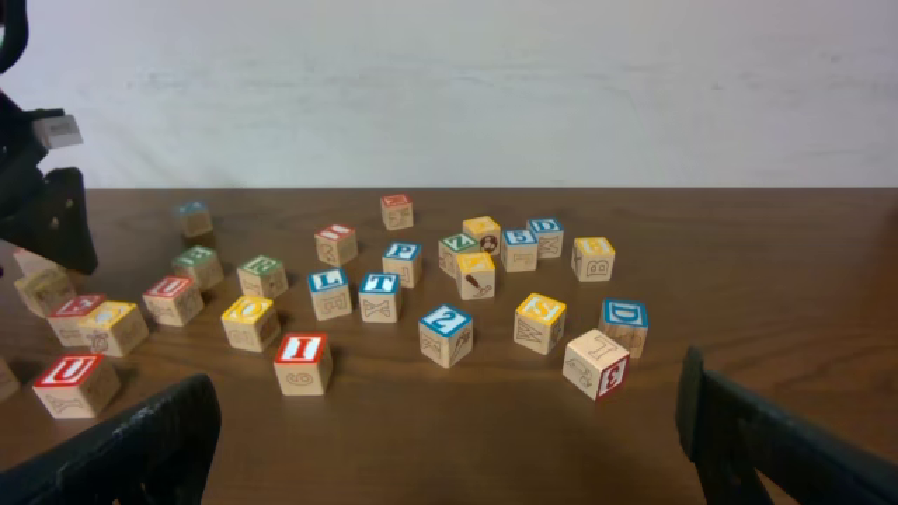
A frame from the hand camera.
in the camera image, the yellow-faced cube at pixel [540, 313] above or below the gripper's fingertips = above
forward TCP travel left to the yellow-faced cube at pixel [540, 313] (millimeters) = 221
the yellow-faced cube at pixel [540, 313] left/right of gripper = right
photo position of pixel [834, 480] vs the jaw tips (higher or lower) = lower
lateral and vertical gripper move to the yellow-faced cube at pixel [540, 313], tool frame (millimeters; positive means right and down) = (71, 115)
